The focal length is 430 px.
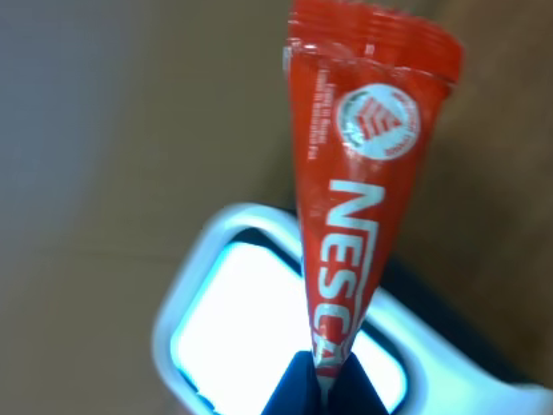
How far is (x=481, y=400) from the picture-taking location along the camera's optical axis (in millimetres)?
122

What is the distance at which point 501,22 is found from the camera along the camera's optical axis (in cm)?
19.2

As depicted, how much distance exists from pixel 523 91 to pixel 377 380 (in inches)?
5.49

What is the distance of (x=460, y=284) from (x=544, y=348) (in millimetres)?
42

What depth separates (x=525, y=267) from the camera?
0.551 ft

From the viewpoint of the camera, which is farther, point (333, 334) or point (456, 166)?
point (456, 166)

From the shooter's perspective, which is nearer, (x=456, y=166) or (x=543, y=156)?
(x=543, y=156)

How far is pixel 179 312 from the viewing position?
0.608ft

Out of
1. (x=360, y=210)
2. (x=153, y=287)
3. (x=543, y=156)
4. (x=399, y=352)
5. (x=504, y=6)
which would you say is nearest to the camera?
(x=360, y=210)

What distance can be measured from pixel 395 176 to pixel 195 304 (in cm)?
11.6

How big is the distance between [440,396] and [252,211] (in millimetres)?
89

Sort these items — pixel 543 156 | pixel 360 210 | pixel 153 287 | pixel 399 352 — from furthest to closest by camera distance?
pixel 153 287 → pixel 543 156 → pixel 399 352 → pixel 360 210

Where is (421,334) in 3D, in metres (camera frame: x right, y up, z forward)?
(0.045, -0.039, 0.129)

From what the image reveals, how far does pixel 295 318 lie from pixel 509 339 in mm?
92

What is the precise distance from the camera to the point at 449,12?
0.699 ft

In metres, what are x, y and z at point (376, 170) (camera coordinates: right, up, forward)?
(0.021, 0.008, 0.087)

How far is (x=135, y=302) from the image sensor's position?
0.245 m

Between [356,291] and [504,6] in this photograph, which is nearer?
[356,291]

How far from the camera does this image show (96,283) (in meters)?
0.230

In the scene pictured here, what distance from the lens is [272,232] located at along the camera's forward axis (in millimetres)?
157

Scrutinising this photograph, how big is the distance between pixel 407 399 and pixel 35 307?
186 mm

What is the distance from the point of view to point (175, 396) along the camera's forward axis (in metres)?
0.317

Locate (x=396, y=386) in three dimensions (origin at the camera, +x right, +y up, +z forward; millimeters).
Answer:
(38, -56, 132)
